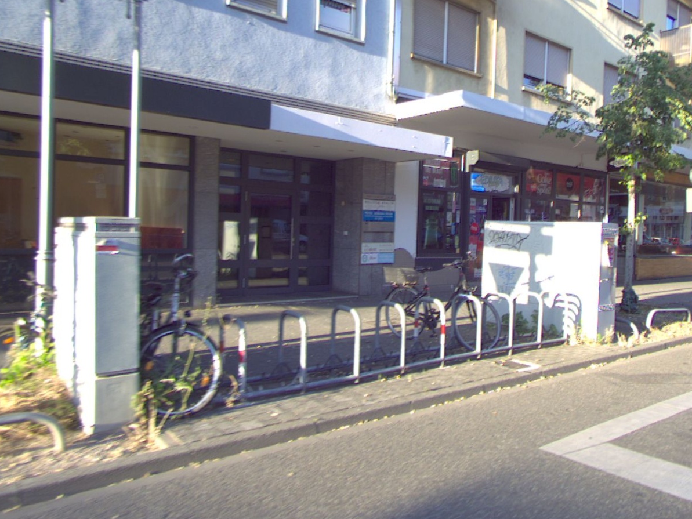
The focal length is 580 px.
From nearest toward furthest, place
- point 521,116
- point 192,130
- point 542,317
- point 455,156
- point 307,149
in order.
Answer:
point 542,317 < point 192,130 < point 307,149 < point 521,116 < point 455,156

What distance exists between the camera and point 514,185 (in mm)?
14740

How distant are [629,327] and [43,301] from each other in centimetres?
800

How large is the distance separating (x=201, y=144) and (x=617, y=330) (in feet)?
22.8

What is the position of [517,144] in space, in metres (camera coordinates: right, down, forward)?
(4.39, -2.84, 14.48)

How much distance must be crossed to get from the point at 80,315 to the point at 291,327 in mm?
3059

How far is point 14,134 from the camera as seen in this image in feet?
39.1

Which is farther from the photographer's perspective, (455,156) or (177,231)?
(455,156)

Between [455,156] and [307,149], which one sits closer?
[307,149]

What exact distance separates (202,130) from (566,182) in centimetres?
1079

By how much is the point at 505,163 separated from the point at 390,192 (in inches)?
143

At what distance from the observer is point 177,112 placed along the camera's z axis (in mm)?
7373

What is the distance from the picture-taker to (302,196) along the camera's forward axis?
46.4 feet

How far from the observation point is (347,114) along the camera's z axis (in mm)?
11120

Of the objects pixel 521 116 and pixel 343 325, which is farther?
pixel 521 116

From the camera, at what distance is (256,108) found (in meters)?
8.06

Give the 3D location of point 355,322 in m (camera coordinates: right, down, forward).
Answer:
(0.15, 0.91, 8.73)

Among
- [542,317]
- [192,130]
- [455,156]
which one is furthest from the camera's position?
[455,156]

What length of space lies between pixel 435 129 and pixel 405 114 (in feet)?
3.75

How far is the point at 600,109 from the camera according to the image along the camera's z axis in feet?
36.8

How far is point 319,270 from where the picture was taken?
42.6ft

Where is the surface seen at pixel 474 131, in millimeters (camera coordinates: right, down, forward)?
(3066, -2921, 13478)

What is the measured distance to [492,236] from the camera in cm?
927
